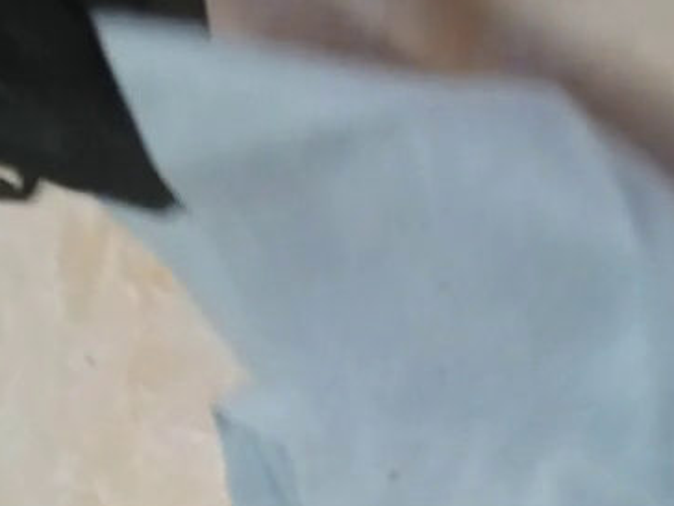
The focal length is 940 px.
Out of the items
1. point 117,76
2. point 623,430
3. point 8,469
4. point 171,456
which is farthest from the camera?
point 8,469

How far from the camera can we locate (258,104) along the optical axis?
0.372 ft

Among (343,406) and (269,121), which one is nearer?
(269,121)

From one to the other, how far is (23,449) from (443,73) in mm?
123

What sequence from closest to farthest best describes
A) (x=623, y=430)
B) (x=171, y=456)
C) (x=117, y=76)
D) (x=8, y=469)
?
(x=117, y=76) → (x=623, y=430) → (x=171, y=456) → (x=8, y=469)

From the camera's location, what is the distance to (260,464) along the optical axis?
0.161 metres

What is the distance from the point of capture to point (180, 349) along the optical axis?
190 millimetres

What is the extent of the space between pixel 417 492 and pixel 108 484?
75 millimetres

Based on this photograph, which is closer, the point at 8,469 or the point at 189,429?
the point at 189,429

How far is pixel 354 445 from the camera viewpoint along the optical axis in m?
0.147

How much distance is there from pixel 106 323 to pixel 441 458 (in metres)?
0.093

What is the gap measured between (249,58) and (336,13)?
0.096 metres

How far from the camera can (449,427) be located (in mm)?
140

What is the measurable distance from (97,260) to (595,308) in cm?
12.5

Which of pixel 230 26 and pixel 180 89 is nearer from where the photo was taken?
pixel 180 89

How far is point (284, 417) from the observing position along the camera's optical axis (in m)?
0.153

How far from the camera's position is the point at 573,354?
13.1cm

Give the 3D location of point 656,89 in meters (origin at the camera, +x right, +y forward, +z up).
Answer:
(0.055, 0.157, 0.029)

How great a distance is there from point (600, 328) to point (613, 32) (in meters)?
0.064

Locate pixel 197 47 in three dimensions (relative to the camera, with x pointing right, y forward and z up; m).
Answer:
(-0.016, 0.110, 0.024)

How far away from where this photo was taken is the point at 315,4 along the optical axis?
0.207 m

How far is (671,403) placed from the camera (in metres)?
0.124

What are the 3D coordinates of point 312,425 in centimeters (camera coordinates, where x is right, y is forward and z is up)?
(-0.4, 15.0, -2.8)
